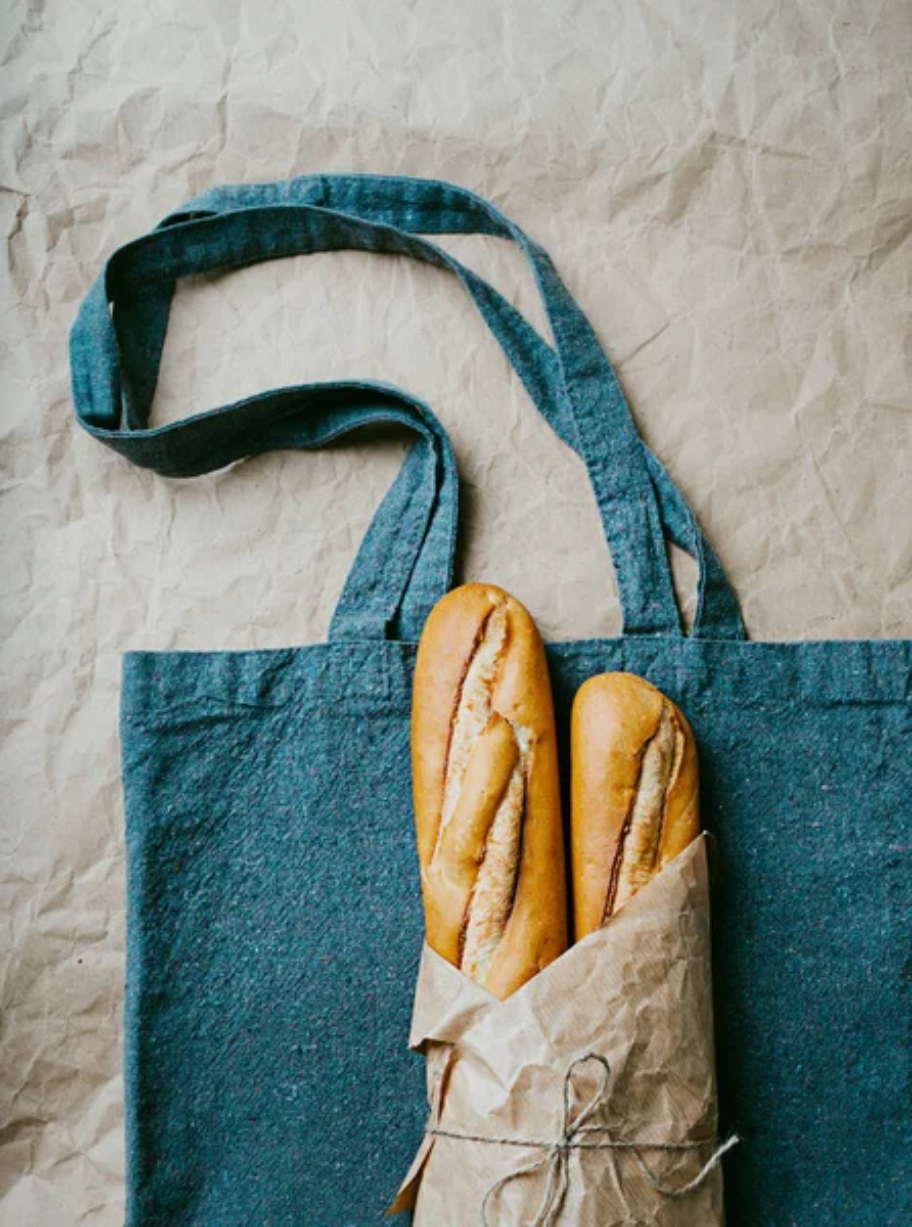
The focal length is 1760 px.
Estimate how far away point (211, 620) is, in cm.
91.5
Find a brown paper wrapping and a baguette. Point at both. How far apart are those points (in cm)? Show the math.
Brown paper wrapping: at (534, 1058), depth: about 77.7 cm
Baguette: at (489, 792), depth: about 80.6 cm
Offset across the image: about 11.6 cm
Depth offset = 80.6 - 77.7 = 2.9 cm
Distance = sqrt(offset across the image^2 + depth offset^2) = sqrt(11.6^2 + 2.9^2) = 12.0 cm
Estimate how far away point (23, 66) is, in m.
0.948
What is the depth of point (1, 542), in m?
0.922
